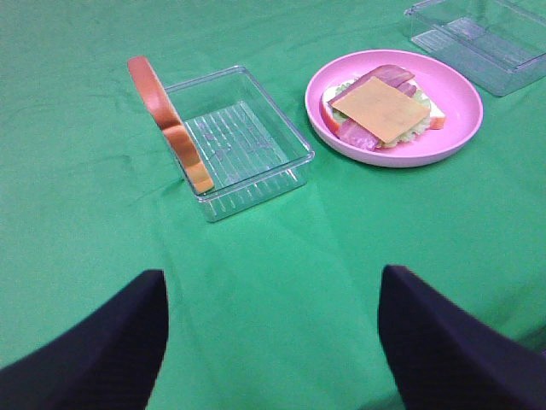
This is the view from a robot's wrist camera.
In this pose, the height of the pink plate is 3 centimetres.
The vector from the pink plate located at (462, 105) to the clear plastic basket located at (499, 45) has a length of 18 centimetres.
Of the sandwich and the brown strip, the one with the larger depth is the sandwich.
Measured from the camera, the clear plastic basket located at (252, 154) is 51 centimetres away.
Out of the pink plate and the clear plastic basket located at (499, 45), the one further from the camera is the clear plastic basket.
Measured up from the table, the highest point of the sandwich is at 4 centimetres.
